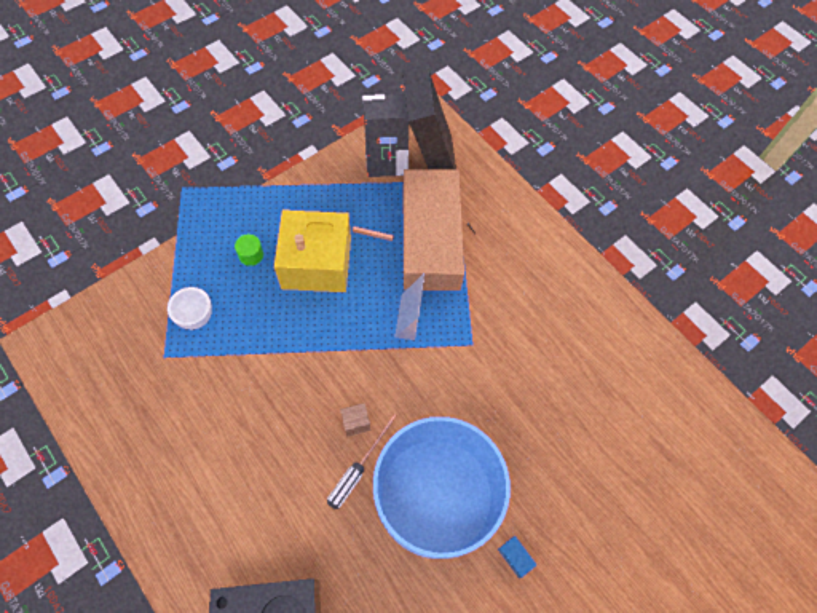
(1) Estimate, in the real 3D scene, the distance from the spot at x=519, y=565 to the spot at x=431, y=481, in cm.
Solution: ~14.9 cm
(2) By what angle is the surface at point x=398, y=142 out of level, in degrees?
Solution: ~90 degrees
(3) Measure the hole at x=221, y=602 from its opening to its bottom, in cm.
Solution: ~1.6 cm
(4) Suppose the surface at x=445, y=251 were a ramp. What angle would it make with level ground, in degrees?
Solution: ~0 degrees
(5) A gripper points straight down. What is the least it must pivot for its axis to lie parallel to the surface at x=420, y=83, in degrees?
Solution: ~74 degrees
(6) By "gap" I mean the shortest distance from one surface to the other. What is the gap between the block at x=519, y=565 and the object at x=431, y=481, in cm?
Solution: ~2.2 cm
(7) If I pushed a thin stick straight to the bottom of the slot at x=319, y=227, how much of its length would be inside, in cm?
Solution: ~0.6 cm
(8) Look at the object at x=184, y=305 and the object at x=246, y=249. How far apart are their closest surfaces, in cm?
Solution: ~7.4 cm
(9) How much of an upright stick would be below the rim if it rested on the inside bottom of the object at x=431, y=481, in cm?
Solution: ~8.5 cm
